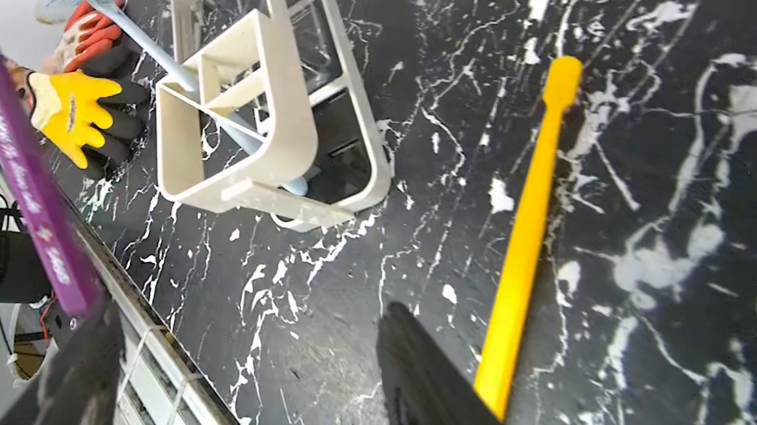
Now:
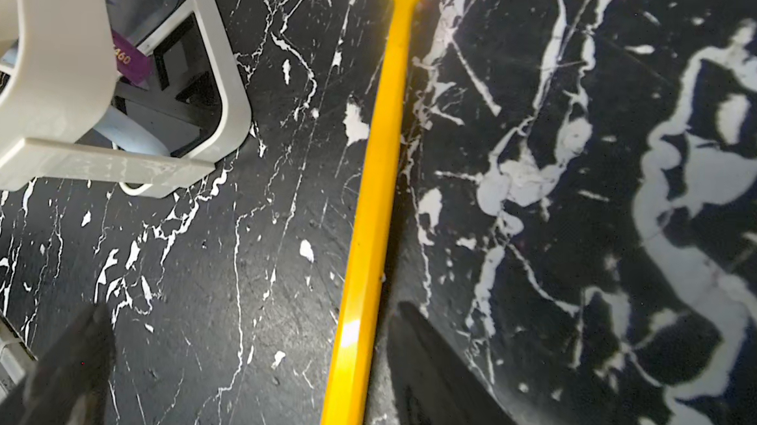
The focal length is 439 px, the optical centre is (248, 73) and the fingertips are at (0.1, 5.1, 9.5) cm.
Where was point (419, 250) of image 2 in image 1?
[557, 309]
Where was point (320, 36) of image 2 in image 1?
[469, 118]
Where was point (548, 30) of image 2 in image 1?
[686, 148]
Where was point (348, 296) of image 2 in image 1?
[492, 338]
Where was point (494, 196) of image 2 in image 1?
[629, 276]
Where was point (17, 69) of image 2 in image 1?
[270, 138]
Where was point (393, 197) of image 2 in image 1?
[536, 262]
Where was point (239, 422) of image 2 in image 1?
out of view
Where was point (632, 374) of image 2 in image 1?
out of view
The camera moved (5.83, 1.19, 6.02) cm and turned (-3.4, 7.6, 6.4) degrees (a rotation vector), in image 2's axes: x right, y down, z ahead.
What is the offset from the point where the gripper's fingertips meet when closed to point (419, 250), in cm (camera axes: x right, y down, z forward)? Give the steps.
Same point in image 1: (557, 309)
Lens distortion: small
With the camera's turn undone = (557, 309) rotated by (3.4, -7.6, -6.4) degrees = (490, 231)
Parallax in x = 490 − 419 = 71 px
Pixels from centre = 490 − 248 = 242 px
Depth = (focal length × move right − pixels from centre × move ahead) ÷ parallax = (439 × 5.83 − 242 × 6.02) ÷ 71 = (2559.37 − 1456.84) ÷ 71 = 1102.53 ÷ 71 = 15.5 cm
Right of the camera ≈ 6.1 cm
Down from the camera ≈ 5.8 cm
From the fingertips = (right, down, depth) − fingertips = (6.1, 5.8, 15.5) − (0.1, 5.1, 9.5) = (6.0, 0.7, 6.0) cm
Is that point where the fingertips would close? no
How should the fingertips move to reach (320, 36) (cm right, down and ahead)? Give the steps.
Same point in image 1: (469, 118)
Lens distortion: small
With the camera's turn undone = (469, 118) rotated by (3.4, -7.6, -6.4) degrees = (402, 70)
Parallax in x = 402 − 320 = 82 px
Pixels from centre = 402 − 248 = 154 px
Depth = (focal length × move right − pixels from centre × move ahead) ÷ parallax = (439 × 5.83 − 154 × 6.02) ÷ 82 = (2559.37 − 927.08) ÷ 82 = 1632.29 ÷ 82 = 19.9 cm
Right of the camera = (x − centre x) × depth ÷ focal length = (320 − 248) × 19.9 ÷ 439 = 3.3 cm
Down from the camera = (y − centre y) × depth ÷ focal length = (36 − 73) × 19.9 ÷ 439 = -1.7 cm
From the fingertips = (right, down, depth) − fingertips = (3.3, -1.7, 19.9) − (0.1, 5.1, 9.5) = (3.2, -6.8, 10.4) cm
Is that point where the fingertips would close? no
